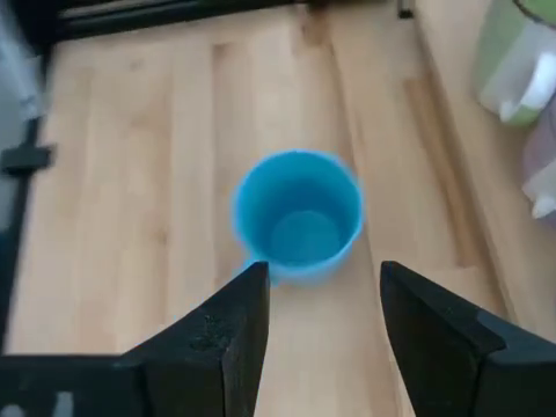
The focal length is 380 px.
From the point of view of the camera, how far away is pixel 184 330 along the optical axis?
2.59 inches

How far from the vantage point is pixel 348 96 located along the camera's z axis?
38.9cm

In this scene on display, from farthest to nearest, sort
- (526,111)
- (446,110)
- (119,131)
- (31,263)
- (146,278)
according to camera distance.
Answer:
(119,131), (31,263), (146,278), (446,110), (526,111)

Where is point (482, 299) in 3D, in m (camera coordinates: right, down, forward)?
(0.169, 0.075, 0.300)

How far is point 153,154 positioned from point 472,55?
32.4cm

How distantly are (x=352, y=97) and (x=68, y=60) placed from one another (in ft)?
1.132

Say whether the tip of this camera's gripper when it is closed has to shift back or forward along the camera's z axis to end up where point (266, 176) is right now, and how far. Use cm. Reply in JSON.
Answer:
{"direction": "forward", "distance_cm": 17.0}

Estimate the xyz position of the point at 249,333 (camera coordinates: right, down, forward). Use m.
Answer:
(-0.006, 0.025, 0.076)

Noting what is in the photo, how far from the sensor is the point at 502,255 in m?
0.268

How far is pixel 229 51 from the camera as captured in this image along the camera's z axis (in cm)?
43.3

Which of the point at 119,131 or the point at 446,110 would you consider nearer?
the point at 446,110

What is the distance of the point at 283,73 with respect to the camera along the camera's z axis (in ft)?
1.349

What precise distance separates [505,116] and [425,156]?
95 millimetres

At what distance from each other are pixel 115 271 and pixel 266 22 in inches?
12.67

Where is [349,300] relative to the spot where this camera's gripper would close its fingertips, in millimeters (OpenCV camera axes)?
(45, 59, 207)

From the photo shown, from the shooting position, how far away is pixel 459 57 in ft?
1.093

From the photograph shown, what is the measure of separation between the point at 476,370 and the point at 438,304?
0.69 inches

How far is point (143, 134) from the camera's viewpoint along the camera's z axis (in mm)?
409

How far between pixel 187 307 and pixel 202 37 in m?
0.311

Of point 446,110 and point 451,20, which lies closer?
point 446,110

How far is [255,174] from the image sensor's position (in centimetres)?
26.3

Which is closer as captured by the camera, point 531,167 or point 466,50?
point 531,167

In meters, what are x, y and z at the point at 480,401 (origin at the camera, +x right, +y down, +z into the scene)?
(0.033, 0.032, 0.059)

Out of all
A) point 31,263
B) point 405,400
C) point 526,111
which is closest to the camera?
point 526,111

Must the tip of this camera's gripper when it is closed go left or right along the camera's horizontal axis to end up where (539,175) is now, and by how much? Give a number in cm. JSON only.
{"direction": "right", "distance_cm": 16.0}

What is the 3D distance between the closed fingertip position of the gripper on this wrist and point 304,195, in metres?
0.213

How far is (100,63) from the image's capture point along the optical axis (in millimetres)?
455
